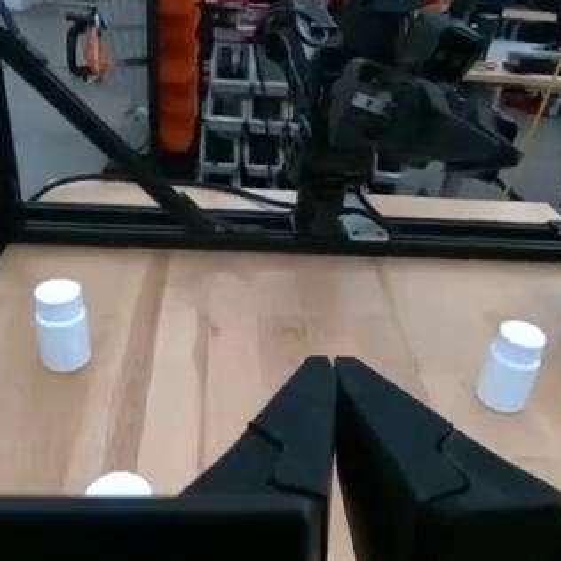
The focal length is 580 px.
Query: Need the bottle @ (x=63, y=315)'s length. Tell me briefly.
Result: close to 7.8 centimeters
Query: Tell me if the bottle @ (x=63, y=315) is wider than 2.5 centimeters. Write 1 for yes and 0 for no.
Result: 1
